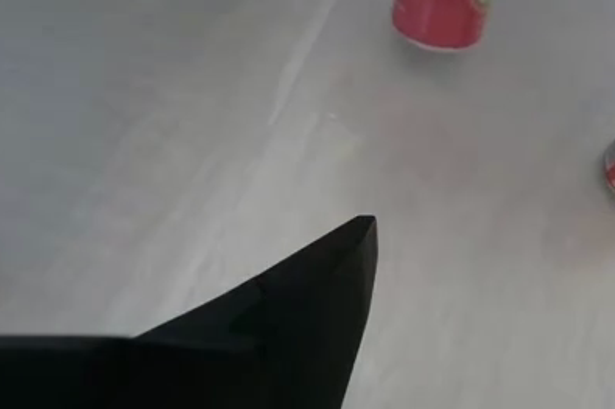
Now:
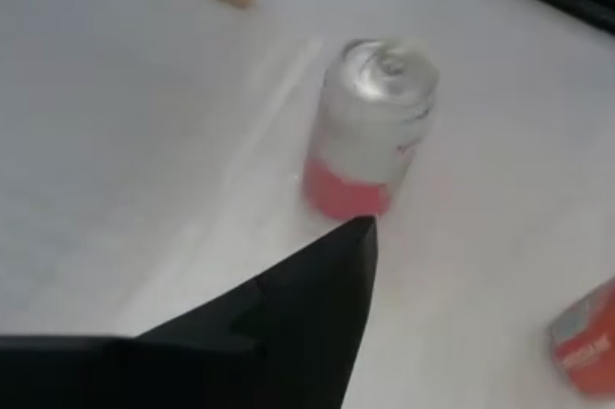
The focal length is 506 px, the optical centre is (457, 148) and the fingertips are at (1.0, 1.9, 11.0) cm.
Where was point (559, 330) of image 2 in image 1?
[611, 154]
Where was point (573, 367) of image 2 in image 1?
out of view
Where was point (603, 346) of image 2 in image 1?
out of view
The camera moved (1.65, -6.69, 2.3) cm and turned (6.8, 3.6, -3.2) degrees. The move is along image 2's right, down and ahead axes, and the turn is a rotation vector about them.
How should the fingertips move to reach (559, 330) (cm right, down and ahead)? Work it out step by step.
Same point in image 1: (611, 154)
Lens distortion: small
Corrected for the turn = (611, 154) rotated by (-6.8, -3.6, 3.2) degrees = (576, 221)
Parallax in y = 221 - 330 = -109 px
Pixels from centre = 221 - 148 = 73 px
Depth = (focal length · move down - pixels from centre · move ahead) / parallax = (506 · (-6.69) - 73 · 2.3) / (-109) = (-3385.14 - 167.9) / (-109) = -3553.04 / (-109) = 32.6 cm
Right of the camera = (x - centre x) · depth / focal length = (559 - 457) · 32.6 / 506 = 6.6 cm
Down from the camera = (y - centre y) · depth / focal length = (330 - 148) · 32.6 / 506 = 11.7 cm
Offset = (right, down, depth) - fingertips = (6.6, 11.7, 32.6) - (1.0, 1.9, 11.0) = (5.6, 9.8, 21.6) cm
Between the fingers? no
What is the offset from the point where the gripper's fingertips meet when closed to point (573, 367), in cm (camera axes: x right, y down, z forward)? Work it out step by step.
Same point in image 1: out of view, so can't triangulate
Depth ≈ 31.6 cm
Right of the camera = (x - centre x) · depth / focal length = (573 - 457) · 31.6 / 506 = 7.2 cm
Down from the camera = (y - centre y) · depth / focal length = (367 - 148) · 31.6 / 506 = 13.7 cm
Offset = (right, down, depth) - fingertips = (7.2, 13.7, 31.6) - (1.0, 1.9, 11.0) = (6.2, 11.8, 20.6) cm
Between the fingers? no
